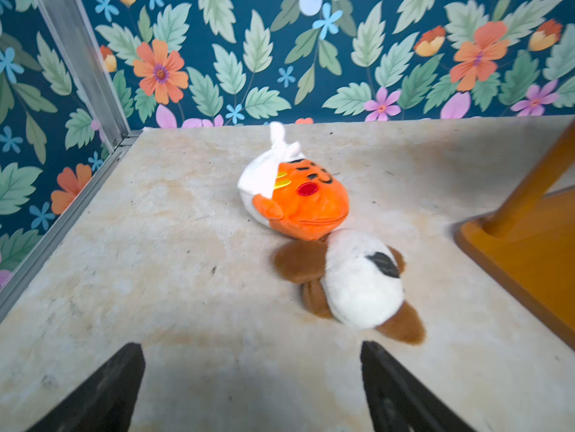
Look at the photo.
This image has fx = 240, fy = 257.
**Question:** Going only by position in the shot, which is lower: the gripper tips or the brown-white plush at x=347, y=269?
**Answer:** the gripper tips

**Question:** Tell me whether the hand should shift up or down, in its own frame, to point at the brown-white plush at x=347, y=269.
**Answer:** down

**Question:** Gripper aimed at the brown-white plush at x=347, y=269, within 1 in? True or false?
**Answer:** false

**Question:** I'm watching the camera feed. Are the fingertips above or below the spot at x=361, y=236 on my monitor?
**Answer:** below

